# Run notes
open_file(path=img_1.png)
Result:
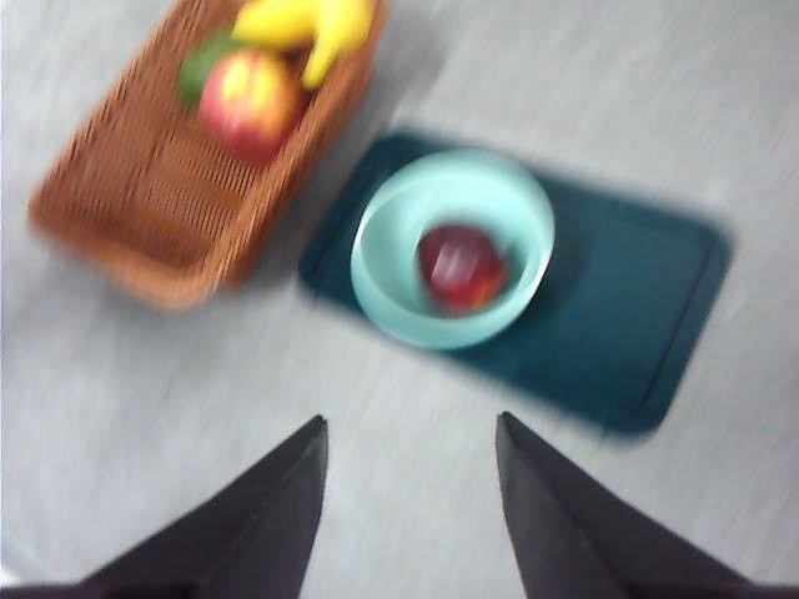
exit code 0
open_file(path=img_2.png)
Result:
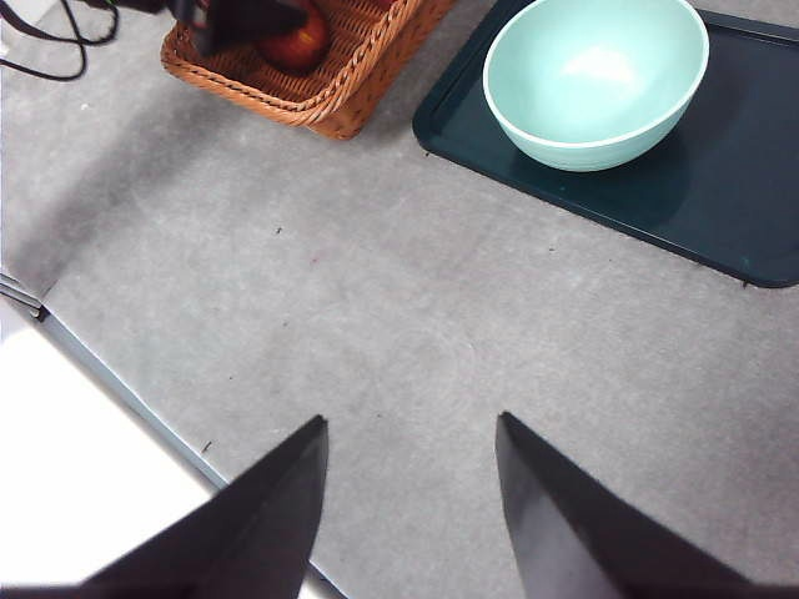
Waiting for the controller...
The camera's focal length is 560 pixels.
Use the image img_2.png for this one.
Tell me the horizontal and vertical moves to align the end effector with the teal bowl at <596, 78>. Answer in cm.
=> 12.1 right, 7.2 up
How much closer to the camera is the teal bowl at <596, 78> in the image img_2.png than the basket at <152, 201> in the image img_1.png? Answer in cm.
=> 10.3
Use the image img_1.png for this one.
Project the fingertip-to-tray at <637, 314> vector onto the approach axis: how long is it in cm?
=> 22.2
